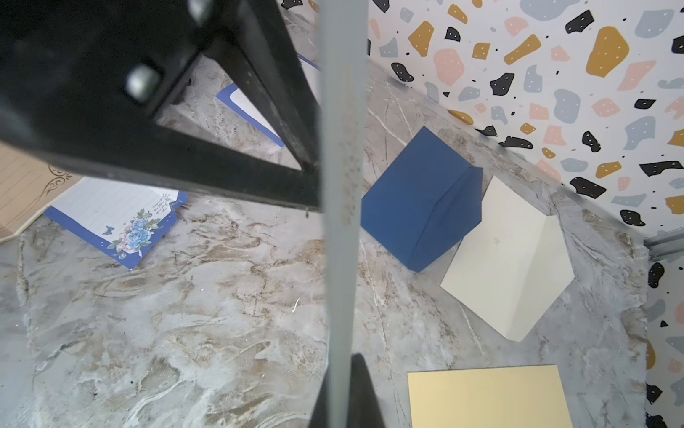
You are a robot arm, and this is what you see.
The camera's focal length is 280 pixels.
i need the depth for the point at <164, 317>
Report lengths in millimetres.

324mm.

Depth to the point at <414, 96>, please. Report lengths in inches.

21in.

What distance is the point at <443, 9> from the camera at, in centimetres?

42cm.

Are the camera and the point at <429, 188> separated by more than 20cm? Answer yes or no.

Yes.

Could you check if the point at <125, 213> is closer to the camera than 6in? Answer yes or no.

No.

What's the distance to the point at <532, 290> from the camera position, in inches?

16in.

